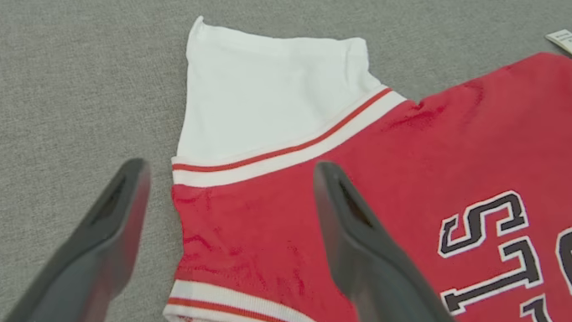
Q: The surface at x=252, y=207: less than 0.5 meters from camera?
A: Yes.
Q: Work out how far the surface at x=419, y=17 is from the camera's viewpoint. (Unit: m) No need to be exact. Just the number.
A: 0.36
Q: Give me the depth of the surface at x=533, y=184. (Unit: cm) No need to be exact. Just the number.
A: 29
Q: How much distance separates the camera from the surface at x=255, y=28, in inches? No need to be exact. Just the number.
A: 12
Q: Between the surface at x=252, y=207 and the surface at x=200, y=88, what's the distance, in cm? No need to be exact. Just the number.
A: 9
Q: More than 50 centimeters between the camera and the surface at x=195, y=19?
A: No.
